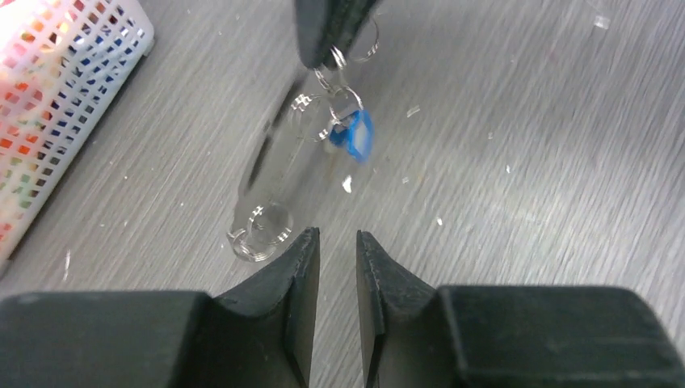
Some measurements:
camera depth of the surface at (333, 237): 219 millimeters
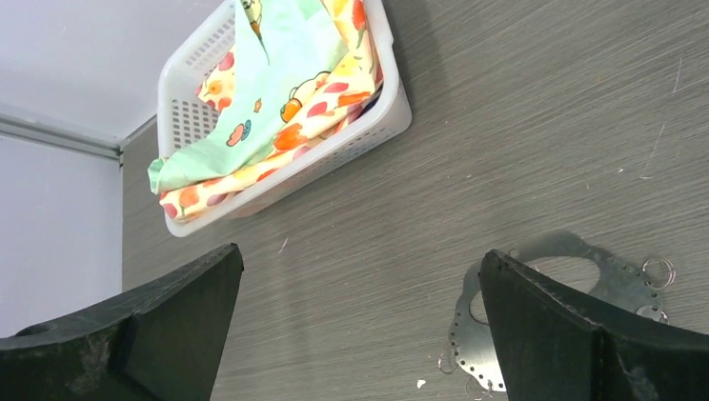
camera depth of the surface at (224, 164): 450 millimeters
